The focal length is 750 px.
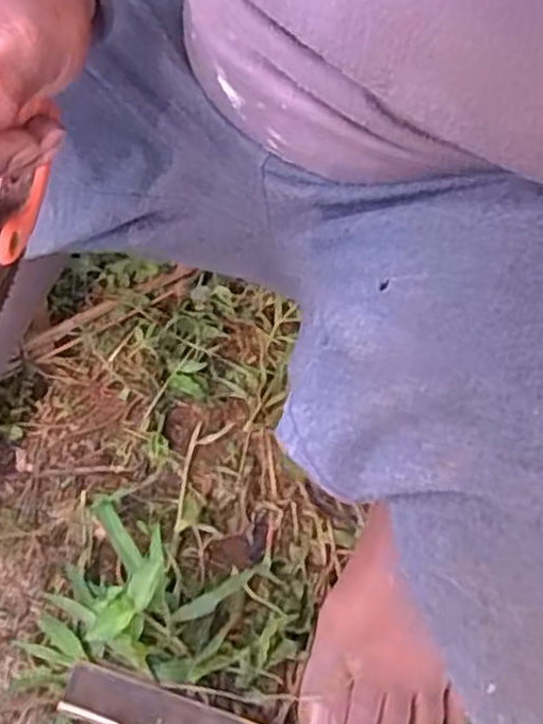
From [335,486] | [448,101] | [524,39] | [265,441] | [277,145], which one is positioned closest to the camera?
[524,39]

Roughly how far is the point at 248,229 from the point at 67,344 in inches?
10.08

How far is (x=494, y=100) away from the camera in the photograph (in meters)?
0.196

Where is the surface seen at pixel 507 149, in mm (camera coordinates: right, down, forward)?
(66, -61, 211)

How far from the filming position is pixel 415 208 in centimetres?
28.2

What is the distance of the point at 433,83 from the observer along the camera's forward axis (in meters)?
0.209

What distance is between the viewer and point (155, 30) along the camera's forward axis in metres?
0.392

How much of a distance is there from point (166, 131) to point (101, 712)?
1.152 ft

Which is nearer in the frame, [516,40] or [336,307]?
[516,40]

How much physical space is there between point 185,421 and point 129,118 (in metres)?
0.260

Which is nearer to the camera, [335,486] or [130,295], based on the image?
[335,486]

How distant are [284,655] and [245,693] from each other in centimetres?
3.3

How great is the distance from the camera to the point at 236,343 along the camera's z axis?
608 millimetres

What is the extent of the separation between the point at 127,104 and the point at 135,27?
0.047 metres

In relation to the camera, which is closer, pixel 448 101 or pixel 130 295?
pixel 448 101

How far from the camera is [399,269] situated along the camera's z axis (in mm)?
266

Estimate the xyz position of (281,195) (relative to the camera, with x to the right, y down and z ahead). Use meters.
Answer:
(0.005, -0.080, 0.352)

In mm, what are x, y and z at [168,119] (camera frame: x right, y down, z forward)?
(-55, -130, 384)

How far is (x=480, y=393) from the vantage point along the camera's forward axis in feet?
0.592

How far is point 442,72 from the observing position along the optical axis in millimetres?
203

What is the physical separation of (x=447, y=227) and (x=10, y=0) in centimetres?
19.0

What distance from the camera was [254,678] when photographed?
51.1 centimetres

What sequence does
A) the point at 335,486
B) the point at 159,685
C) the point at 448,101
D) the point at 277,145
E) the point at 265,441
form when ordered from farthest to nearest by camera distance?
1. the point at 265,441
2. the point at 159,685
3. the point at 277,145
4. the point at 335,486
5. the point at 448,101
